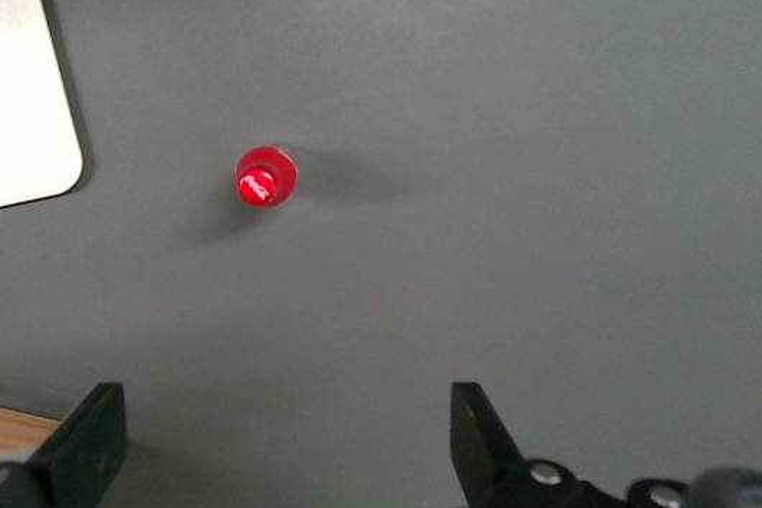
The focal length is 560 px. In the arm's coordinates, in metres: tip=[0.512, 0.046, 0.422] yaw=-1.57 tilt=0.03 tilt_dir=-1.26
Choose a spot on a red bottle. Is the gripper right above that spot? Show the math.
Red bottle: pixel (265, 177)
Going straight down, the gripper lands at: (298, 203)
Offset right in the picture ≈ -0.022 m
Offset up in the picture ≈ 0.040 m
Picture right, in the arm's axes = (cos(yaw), sin(yaw)) = (cos(-1.57), sin(-1.57)) = (0.001, -1.000)
Picture up, in the arm's axes = (-sin(yaw), cos(yaw)) = (1.000, 0.001)
Move = offset right * picture right + offset up * picture up = -0.022 * (0.001, -1.000) + 0.040 * (1.000, 0.001) = (0.040, 0.022) m
Goal = tip + move = (0.512, 0.046) + (0.040, 0.022) = (0.552, 0.068) m
Length of the move = sqrt(0.040^2 + 0.022^2) = 0.046 m
Lined up (within 0.02 m)? 0.046 >= 0.02, so no
